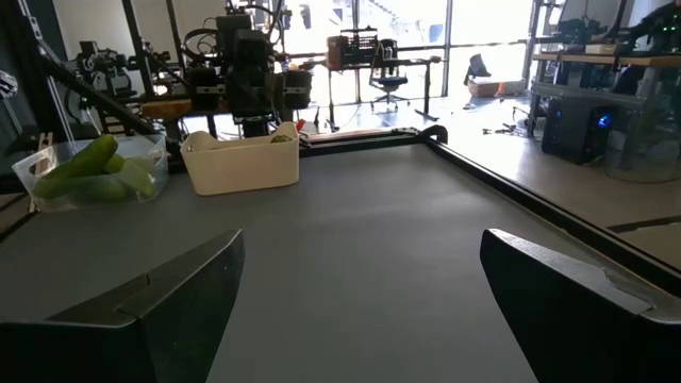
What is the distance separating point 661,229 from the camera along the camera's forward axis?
162.5 cm

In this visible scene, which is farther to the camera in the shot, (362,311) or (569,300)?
(362,311)

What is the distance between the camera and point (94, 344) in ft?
0.15

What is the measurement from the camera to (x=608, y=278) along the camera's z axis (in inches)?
2.86

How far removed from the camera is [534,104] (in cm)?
280.2

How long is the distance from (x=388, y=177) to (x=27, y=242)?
0.55 metres

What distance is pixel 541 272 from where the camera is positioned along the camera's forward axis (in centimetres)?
8.1

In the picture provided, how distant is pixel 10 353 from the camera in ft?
0.12

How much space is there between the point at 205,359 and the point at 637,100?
282.1 cm

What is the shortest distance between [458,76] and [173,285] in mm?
4002

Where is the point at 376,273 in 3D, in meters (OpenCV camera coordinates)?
(0.036, 0.088, 0.371)

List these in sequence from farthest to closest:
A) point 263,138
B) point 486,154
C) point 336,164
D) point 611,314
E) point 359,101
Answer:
point 359,101
point 486,154
point 336,164
point 263,138
point 611,314

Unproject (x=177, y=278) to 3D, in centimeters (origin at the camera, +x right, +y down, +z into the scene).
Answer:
(-3.4, 1.8, 7.1)

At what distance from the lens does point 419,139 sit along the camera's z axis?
770 millimetres

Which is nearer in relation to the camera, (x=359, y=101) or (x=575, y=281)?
(x=575, y=281)

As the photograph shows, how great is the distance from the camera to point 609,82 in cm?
225.8

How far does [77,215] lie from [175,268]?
24.07 inches

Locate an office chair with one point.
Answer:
[388,78]
